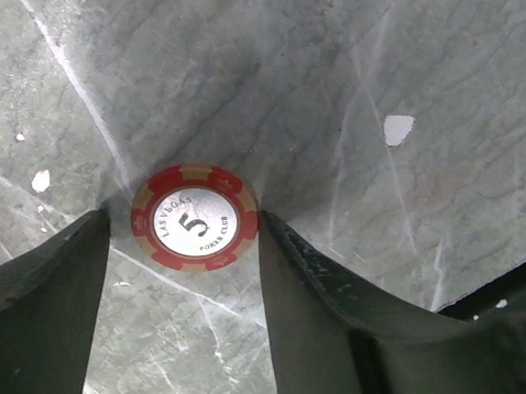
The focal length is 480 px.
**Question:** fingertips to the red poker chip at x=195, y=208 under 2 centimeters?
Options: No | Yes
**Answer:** Yes

